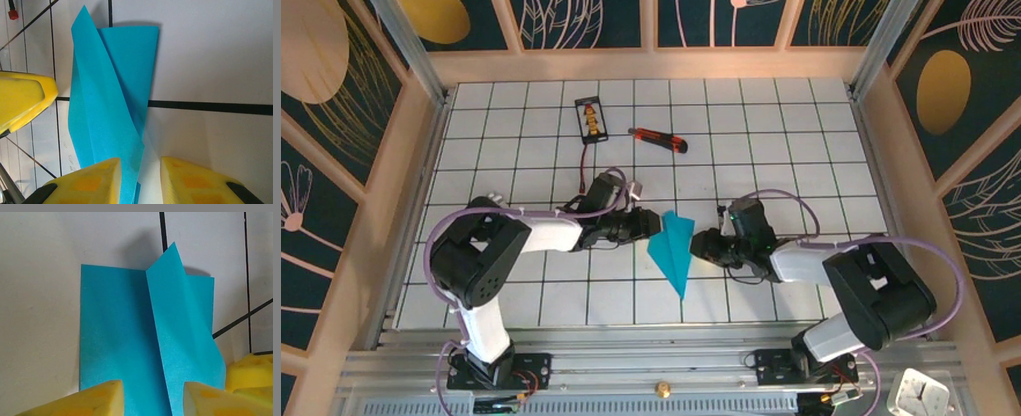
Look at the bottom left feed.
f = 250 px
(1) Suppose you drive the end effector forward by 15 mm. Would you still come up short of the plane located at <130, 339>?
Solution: yes
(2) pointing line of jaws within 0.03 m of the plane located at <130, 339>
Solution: yes
